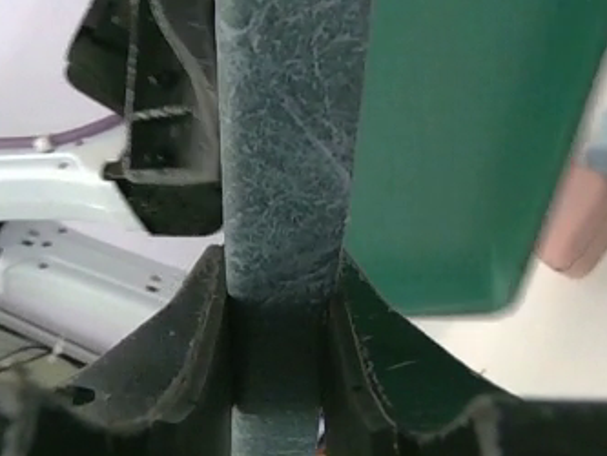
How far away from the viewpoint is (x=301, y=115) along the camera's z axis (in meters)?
0.085

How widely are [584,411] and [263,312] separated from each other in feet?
0.257

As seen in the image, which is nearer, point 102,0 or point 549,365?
point 102,0

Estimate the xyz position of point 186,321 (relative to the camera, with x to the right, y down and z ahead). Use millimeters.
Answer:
(-16, 13, 99)

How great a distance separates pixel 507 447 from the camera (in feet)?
0.107

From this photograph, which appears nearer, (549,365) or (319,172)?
(319,172)

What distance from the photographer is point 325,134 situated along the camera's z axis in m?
0.087

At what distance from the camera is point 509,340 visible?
0.525m

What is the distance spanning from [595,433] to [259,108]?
59 mm

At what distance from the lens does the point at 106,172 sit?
0.422 metres

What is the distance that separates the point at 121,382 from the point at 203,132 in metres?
0.176

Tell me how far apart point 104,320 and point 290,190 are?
0.504 meters

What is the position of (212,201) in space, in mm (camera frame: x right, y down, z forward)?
(-51, -16, 386)

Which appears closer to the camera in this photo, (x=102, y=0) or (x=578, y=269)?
(x=102, y=0)

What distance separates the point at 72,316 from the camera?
1.857 ft

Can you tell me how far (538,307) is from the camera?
514 millimetres

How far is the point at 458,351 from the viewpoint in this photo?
571 mm

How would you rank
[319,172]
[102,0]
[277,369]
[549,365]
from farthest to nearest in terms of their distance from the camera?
1. [549,365]
2. [102,0]
3. [277,369]
4. [319,172]

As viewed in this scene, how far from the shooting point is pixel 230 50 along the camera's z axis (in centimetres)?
7.9

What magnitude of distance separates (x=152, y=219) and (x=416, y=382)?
36.0 centimetres

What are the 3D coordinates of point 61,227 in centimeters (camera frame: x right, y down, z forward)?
(-19.4, -0.2, 56.0)

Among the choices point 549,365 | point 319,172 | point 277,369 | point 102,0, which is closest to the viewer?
point 319,172
